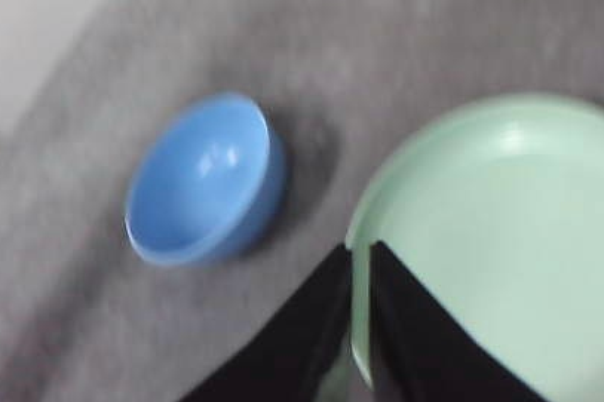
Operator: can u tell if the bowl at column 205, row 192 is left or right of gripper
1) left
2) right
Robot: 1)
Operator: Are my finger tips less than 500mm off from the green plate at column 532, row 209?
1) No
2) Yes
Robot: 2)
Operator: The bowl at column 205, row 192: how far in front of the fingers, along the direction the hand points?
1) 146mm
2) 236mm
3) 383mm
Robot: 3)
